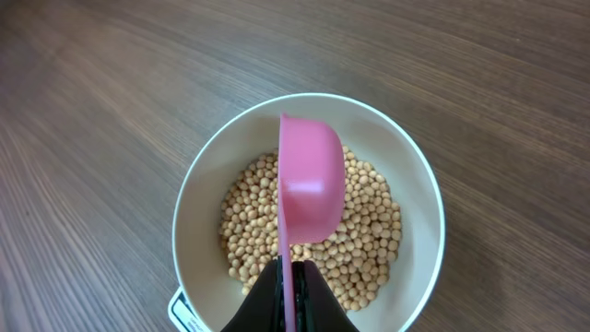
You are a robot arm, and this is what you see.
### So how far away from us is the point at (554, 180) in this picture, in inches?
9.3 inches

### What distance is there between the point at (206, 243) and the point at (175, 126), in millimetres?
201 millimetres

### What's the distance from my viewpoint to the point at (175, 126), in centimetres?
36.8 centimetres

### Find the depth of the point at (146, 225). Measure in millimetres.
331 millimetres

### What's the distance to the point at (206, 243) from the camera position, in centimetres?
21.6 centimetres

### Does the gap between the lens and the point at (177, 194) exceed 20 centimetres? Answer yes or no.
Yes

